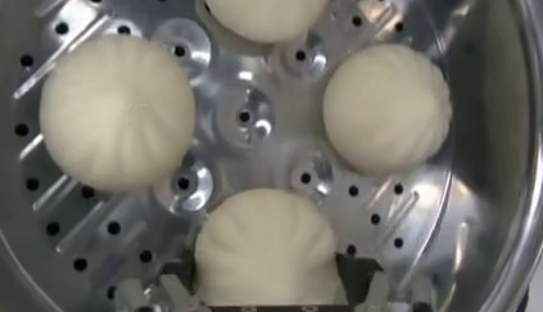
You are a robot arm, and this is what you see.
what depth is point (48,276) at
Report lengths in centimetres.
About 20.6 cm.
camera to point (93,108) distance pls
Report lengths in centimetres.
Looks like 18.0 cm.
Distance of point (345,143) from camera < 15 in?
Yes
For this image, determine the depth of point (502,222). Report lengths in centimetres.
Estimated at 22.5 cm.
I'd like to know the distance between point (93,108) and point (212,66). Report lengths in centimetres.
Roughly 8.1 cm in a straight line.
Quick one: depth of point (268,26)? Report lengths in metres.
About 0.231 m.
